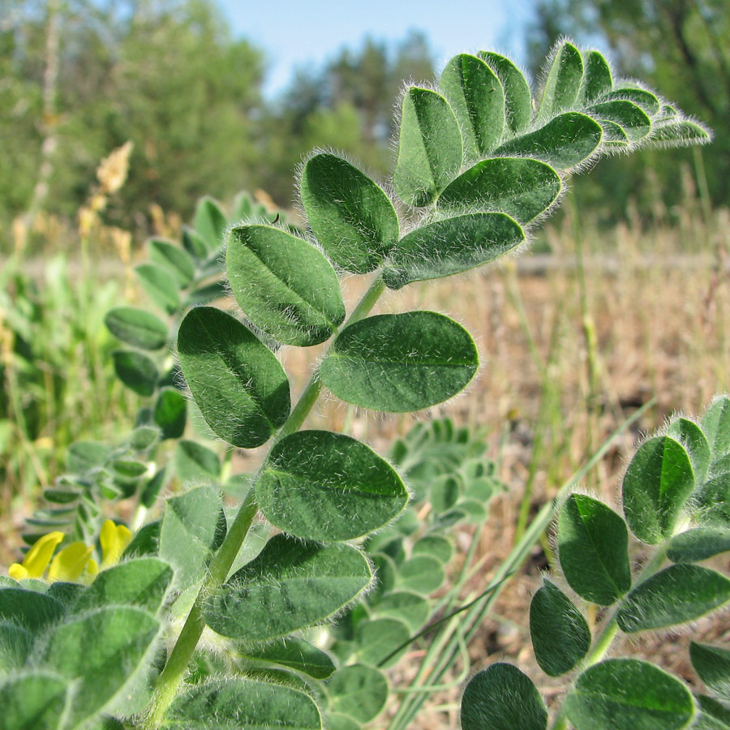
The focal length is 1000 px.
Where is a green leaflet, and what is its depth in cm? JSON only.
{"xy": [288, 589], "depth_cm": 11.5}
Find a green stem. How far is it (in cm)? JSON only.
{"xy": [235, 545], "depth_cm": 11.7}
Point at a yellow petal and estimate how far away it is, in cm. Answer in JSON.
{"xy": [113, 543], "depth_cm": 15.0}
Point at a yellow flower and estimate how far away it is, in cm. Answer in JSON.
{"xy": [36, 557], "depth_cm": 14.5}
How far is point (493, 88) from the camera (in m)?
0.127
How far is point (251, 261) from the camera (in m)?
0.118
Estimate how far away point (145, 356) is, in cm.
20.1
